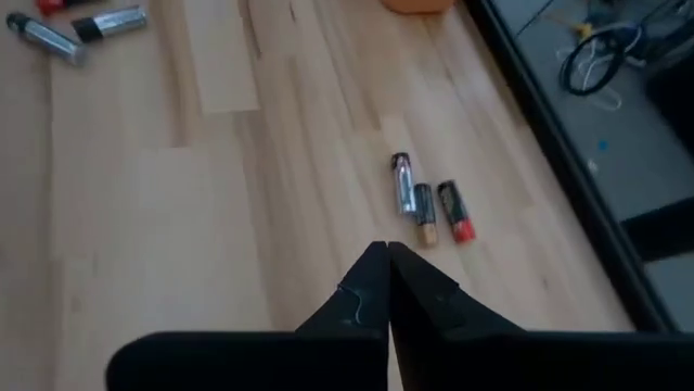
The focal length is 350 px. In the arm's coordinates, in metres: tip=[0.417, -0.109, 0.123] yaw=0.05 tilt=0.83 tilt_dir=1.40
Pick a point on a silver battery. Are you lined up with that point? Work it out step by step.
Silver battery: at (401, 158)
Going straight down, the gripper lands at: (319, 312)
Offset right in the picture ≈ 0.057 m
Offset up in the picture ≈ 0.114 m
Picture right, in the arm's axes = (cos(yaw), sin(yaw)) = (cos(0.05), sin(0.05)) = (0.999, 0.050)
Picture up, in the arm's axes = (-sin(yaw), cos(yaw)) = (-0.050, 0.999)
Move = offset right · picture right + offset up · picture up = 0.057 · (0.999, 0.050) + 0.114 · (-0.050, 0.999) = (0.051, 0.117) m
New position = tip + move = (0.417, -0.109) + (0.051, 0.117) = (0.468, 0.008) m
Length of the move = √(0.051² + 0.117²) = 0.128 m
Lined up (within 0.02 m)? 0.128 ≥ 0.02, so no
